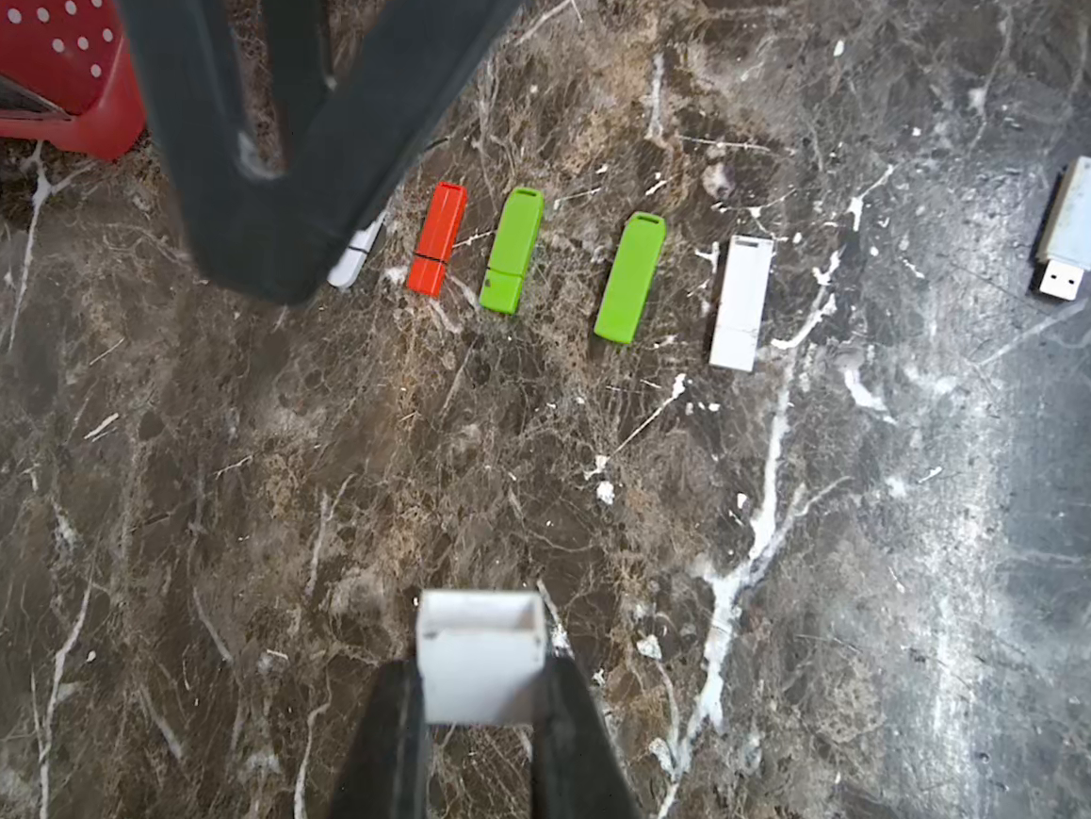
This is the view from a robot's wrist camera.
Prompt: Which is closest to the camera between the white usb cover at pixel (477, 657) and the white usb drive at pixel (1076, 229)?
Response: the white usb cover

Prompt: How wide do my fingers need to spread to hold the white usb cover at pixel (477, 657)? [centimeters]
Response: 1.8 centimeters

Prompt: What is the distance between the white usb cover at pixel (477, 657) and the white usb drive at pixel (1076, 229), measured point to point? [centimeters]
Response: 29.8 centimeters

